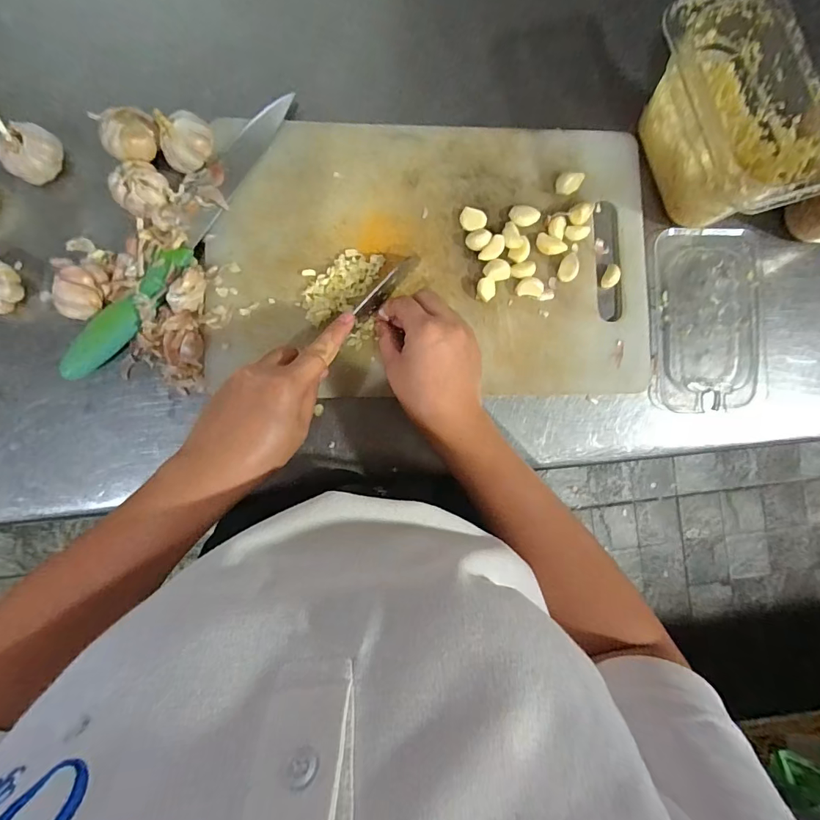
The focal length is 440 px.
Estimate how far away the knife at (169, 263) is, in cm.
37.2
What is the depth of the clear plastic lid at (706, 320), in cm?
40.9
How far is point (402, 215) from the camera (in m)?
0.387
